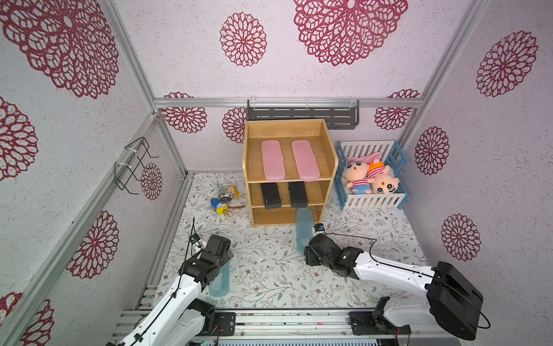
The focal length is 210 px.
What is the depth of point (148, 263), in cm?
95.4
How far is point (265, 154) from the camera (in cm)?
83.3
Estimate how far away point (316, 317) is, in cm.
78.1
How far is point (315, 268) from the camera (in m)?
0.883
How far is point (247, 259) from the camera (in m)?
0.911
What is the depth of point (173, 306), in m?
0.484
